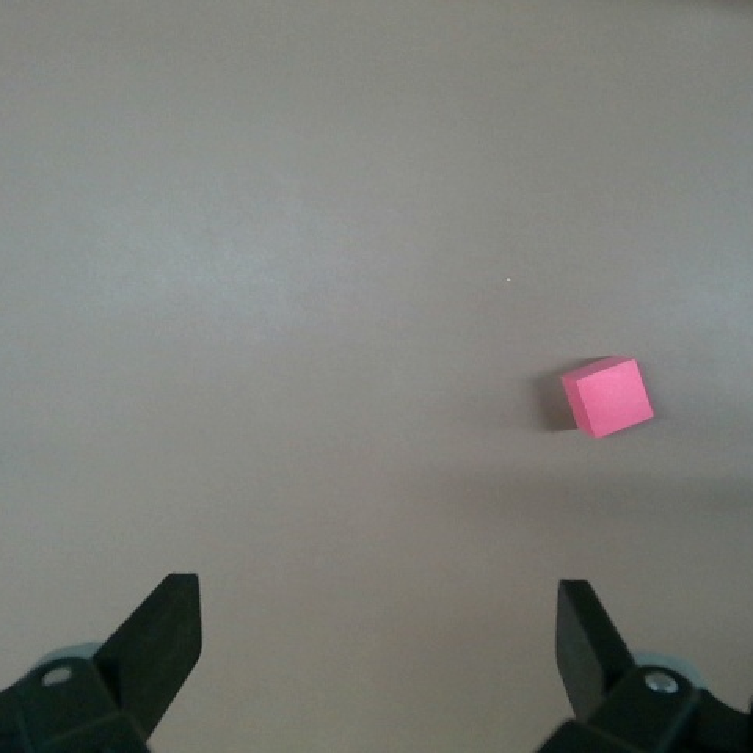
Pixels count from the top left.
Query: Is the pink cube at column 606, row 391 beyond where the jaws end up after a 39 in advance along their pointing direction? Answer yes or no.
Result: no
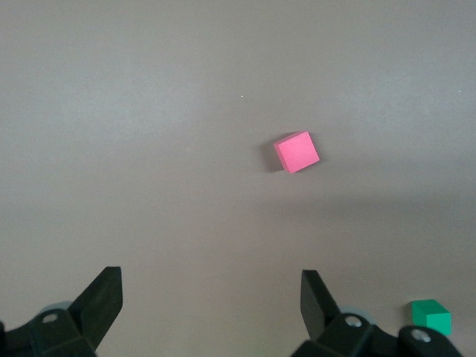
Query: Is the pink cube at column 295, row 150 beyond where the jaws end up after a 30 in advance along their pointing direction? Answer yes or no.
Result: no
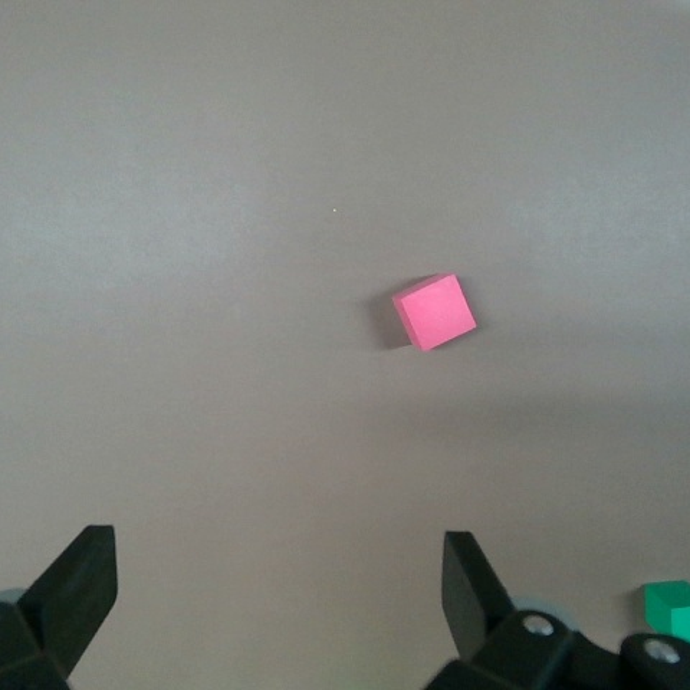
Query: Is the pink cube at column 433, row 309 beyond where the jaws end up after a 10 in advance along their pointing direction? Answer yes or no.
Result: yes
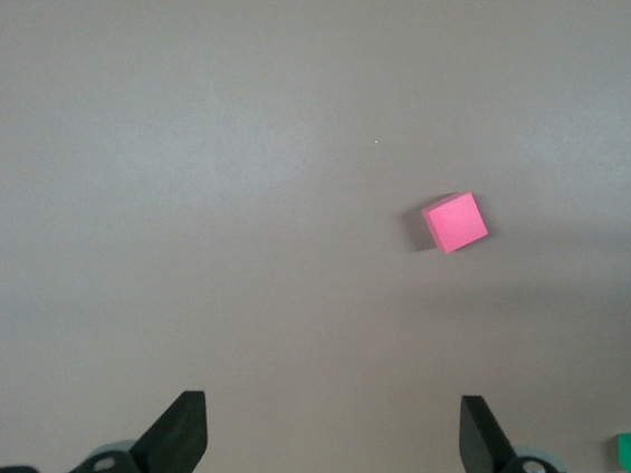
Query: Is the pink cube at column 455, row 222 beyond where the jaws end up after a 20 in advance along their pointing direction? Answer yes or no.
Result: no
